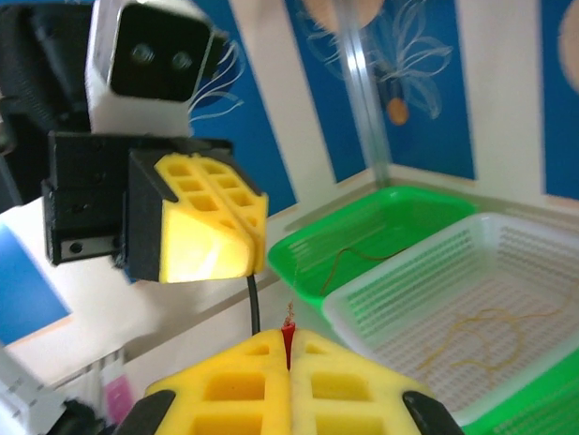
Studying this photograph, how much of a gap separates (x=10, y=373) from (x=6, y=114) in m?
0.347

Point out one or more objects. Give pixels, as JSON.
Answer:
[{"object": "red cable", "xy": [288, 334]}, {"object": "black cable", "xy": [253, 307]}]

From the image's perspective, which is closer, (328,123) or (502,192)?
(502,192)

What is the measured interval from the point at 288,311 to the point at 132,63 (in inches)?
25.07

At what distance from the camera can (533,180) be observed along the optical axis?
1.963 feet

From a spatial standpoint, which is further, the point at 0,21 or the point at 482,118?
the point at 482,118

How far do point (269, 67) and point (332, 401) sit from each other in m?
0.791

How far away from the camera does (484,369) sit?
48.6 centimetres

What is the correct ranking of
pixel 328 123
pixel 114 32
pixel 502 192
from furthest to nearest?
pixel 328 123
pixel 502 192
pixel 114 32

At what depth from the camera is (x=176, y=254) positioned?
0.141 meters

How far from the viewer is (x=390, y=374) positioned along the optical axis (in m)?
0.070

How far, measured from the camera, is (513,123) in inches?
23.01

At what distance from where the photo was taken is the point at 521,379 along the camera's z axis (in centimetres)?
35.9

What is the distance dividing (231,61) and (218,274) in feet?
2.264

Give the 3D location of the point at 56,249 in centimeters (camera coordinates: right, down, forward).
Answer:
(-11.1, 1.5, 17.2)

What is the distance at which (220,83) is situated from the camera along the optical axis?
0.739m

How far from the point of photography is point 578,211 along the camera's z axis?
1.824 ft

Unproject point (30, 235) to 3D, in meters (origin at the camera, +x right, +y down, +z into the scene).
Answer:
(-0.480, 0.034, 0.668)
